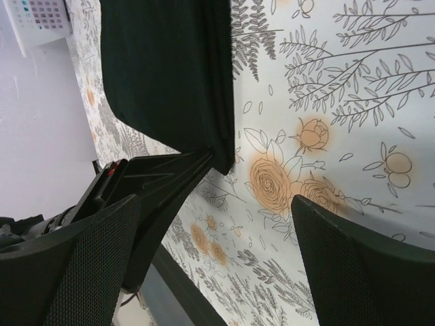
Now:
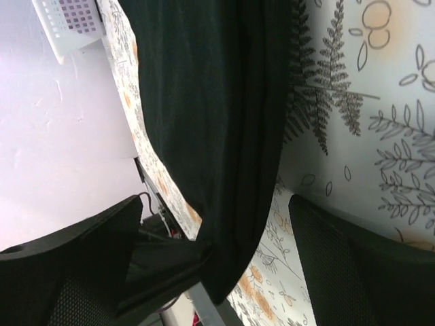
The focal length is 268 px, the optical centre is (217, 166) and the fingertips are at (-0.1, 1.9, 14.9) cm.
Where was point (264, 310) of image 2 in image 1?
[219, 259]
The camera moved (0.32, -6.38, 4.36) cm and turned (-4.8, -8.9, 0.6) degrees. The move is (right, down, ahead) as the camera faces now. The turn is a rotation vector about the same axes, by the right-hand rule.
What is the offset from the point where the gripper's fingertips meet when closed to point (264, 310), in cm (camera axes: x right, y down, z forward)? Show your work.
Same point in image 1: (219, 259)
Lens distortion: small
With the camera's turn undone = (219, 259) rotated by (4.8, 8.9, -0.6) degrees = (261, 235)
Shift in y = 235 - 310 = -75 px
Pixels from centre = 235 - 166 = 69 px
Depth = (focal length * move down - pixels from centre * move ahead) / shift = (268 * (-6.38) - 69 * 4.36) / (-75) = (-1709.84 - 300.84) / (-75) = -2010.68 / (-75) = 26.8 cm
Right of the camera ~ 4.8 cm
Down from the camera ~ 14.6 cm
From the fingertips = (right, down, depth) - fingertips = (4.8, 14.6, 26.8) - (-0.1, 1.9, 14.9) = (4.9, 12.7, 11.9) cm
If I closed now, would that point be between the fingertips? no
